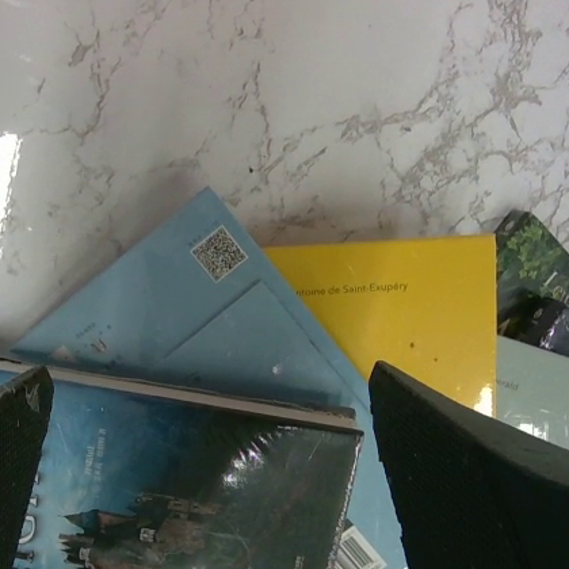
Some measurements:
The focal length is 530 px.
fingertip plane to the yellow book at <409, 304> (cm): 8
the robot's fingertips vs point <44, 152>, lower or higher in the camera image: lower
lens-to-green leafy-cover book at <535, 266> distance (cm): 30
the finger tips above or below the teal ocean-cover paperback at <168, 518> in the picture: above
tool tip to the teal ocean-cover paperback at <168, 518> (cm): 11
